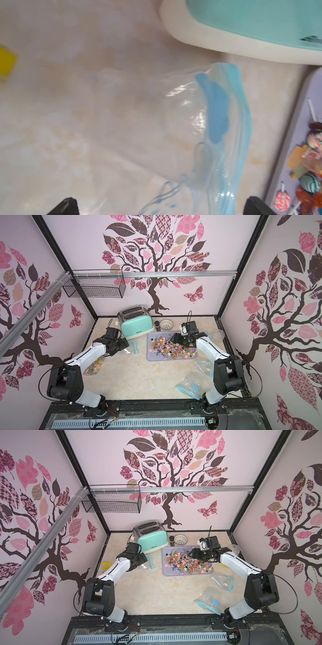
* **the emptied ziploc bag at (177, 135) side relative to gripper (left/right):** Right
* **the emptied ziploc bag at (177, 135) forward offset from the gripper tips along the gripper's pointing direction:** 3.6 inches
